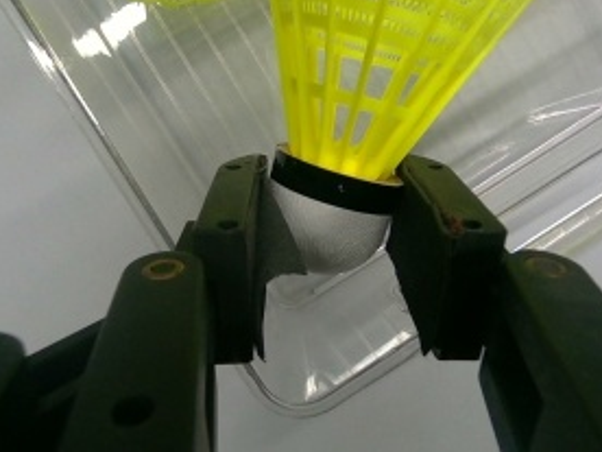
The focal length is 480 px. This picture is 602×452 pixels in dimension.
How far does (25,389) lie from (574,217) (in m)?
0.176

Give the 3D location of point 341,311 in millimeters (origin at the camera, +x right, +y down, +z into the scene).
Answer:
(14, 30, 169)

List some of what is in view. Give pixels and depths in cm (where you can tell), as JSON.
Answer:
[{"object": "clear plastic tray", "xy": [542, 105]}, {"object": "yellow shuttlecock", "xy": [328, 230], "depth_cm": 10.0}]

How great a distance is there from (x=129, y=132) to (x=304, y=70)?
89mm

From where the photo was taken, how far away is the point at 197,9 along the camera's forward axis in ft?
0.512

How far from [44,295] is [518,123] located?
17.5 cm

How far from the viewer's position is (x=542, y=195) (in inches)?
6.65

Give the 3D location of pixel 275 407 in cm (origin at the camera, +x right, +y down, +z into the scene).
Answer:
(-0.9, 6.5, 17.1)

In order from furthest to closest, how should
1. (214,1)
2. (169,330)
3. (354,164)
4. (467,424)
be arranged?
(467,424) > (214,1) > (354,164) > (169,330)

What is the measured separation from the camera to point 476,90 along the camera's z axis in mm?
163

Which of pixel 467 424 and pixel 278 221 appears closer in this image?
pixel 278 221

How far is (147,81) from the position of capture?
0.157m

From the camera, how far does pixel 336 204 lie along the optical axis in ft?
0.319

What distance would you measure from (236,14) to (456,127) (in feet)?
0.276

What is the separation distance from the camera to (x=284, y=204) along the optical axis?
101mm

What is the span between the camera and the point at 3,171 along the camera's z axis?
0.518ft

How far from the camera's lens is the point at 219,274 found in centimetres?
8.0

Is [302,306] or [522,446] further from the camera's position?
[302,306]
